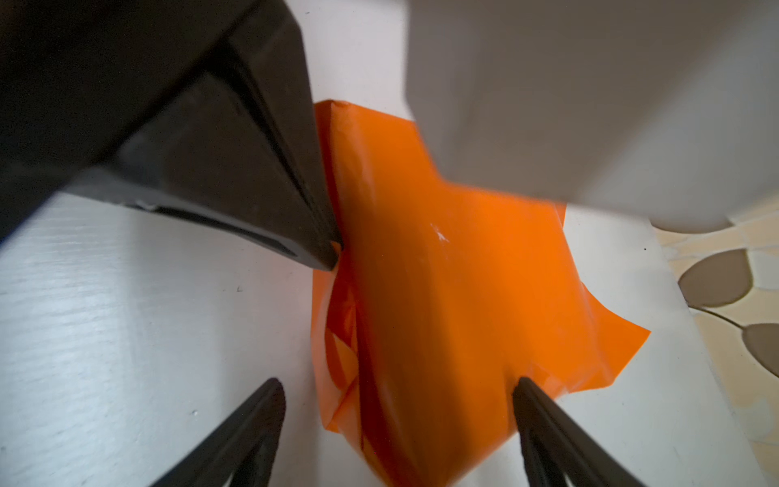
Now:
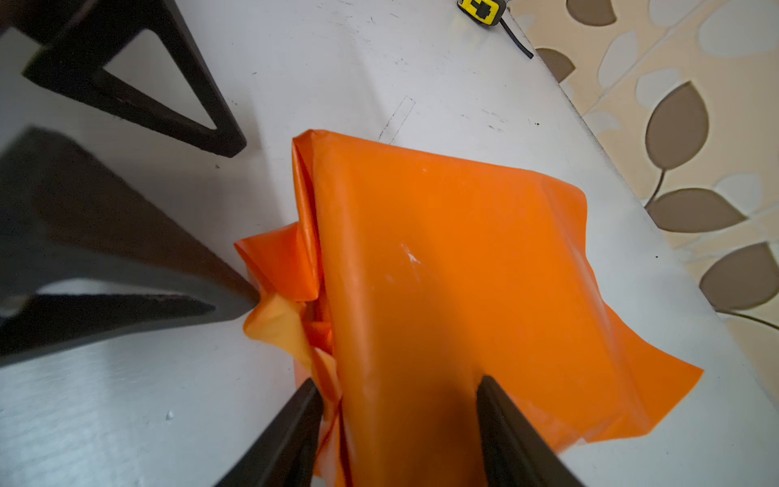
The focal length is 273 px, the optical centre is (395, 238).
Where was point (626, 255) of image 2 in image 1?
[618, 243]
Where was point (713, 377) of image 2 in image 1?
[674, 358]
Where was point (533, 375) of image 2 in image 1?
[531, 305]
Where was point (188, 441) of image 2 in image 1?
[252, 314]
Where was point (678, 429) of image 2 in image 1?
[636, 391]
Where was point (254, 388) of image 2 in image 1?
[301, 286]
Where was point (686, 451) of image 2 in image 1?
[639, 409]
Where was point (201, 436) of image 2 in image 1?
[262, 313]
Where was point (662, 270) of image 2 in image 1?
[648, 263]
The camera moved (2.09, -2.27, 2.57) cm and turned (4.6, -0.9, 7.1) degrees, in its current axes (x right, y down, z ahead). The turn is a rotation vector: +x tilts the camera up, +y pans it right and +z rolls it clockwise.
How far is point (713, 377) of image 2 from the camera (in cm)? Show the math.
Match in image 1: (674, 358)
Lens distortion: small, but non-square pixels can throw off triangulation
Depth ≈ 32.7 cm
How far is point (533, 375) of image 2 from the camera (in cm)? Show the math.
Match in image 1: (531, 305)
Lens distortion: small, but non-square pixels can throw off triangulation
Depth ≈ 13.4 cm
